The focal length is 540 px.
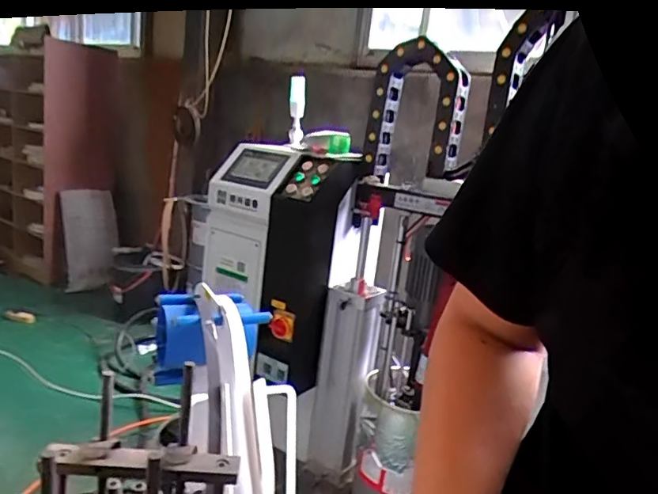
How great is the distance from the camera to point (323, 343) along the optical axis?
5.467ft

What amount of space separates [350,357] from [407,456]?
0.336m

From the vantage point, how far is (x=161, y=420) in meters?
2.137

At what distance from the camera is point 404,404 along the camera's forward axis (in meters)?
1.578

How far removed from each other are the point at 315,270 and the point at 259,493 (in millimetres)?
837

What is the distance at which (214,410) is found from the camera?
88.1 centimetres

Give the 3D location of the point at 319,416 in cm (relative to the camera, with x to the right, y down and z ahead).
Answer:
(-3.1, 53.4, 170.5)

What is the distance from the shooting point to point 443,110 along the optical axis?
1.488 m

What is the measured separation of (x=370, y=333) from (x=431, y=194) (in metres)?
0.470

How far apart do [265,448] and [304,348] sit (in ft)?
2.487

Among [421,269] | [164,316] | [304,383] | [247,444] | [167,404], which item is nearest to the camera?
[247,444]

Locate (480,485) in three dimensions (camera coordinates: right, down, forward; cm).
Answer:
(11.3, 17.8, 40.3)

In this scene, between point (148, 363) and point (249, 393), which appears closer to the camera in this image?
point (249, 393)

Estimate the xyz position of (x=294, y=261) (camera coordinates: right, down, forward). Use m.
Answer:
(-0.105, 0.045, 1.646)

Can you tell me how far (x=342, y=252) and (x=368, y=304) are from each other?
0.647 feet

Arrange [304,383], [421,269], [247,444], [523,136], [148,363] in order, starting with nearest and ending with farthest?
1. [523,136]
2. [247,444]
3. [421,269]
4. [304,383]
5. [148,363]

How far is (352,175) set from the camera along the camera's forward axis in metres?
1.665

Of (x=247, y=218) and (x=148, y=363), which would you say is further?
(x=148, y=363)

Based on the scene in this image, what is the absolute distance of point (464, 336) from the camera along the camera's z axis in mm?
451

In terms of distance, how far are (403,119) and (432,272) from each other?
1.325 m

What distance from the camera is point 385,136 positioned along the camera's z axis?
168.7 cm

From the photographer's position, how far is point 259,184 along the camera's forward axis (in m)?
1.687

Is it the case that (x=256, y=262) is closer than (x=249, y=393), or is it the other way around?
(x=249, y=393)
